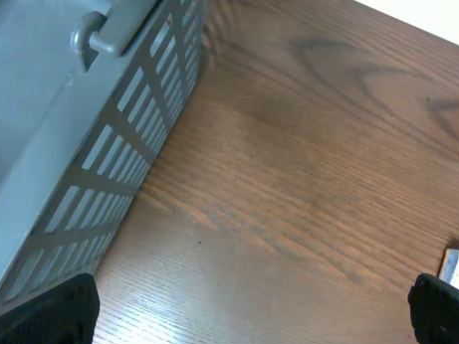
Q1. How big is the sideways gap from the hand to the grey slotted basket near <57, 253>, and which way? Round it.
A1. 11 centimetres left, approximately.

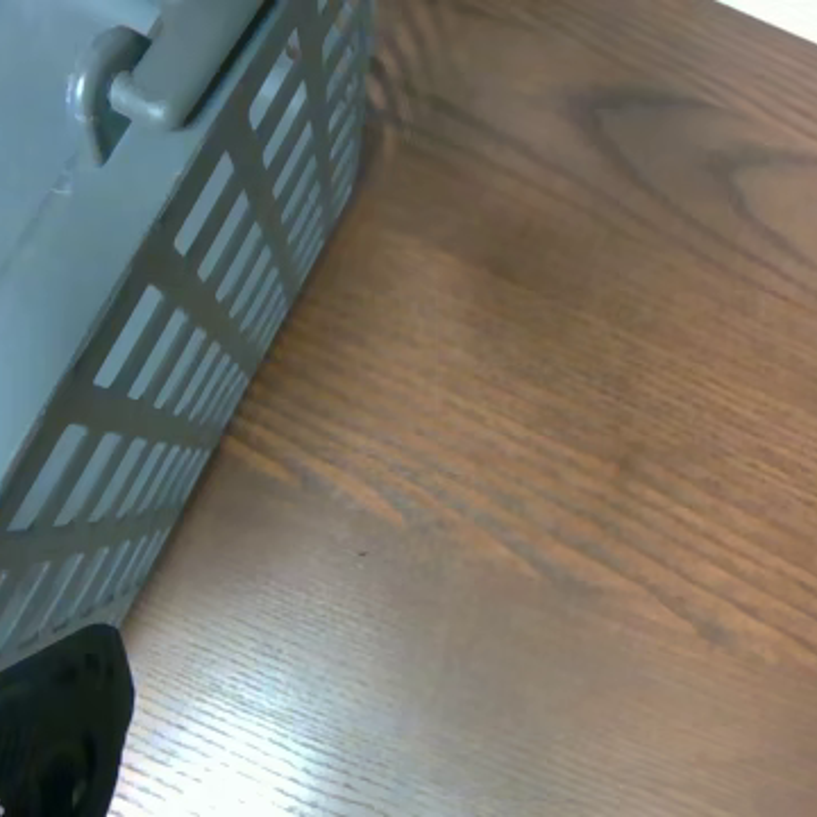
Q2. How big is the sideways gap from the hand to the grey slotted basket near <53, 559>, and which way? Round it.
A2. 11 centimetres left, approximately.

